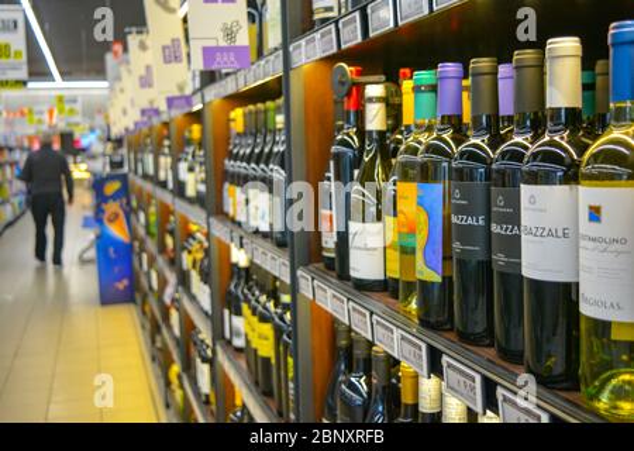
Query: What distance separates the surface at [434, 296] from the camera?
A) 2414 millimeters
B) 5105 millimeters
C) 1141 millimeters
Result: C
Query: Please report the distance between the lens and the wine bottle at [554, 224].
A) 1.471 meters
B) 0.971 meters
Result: B
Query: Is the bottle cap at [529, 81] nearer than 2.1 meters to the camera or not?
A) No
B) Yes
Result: B
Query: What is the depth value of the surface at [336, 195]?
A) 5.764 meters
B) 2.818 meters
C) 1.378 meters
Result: C
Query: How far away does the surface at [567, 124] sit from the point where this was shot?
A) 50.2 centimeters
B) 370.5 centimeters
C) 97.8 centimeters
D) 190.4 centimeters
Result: C
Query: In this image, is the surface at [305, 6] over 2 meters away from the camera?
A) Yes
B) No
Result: B
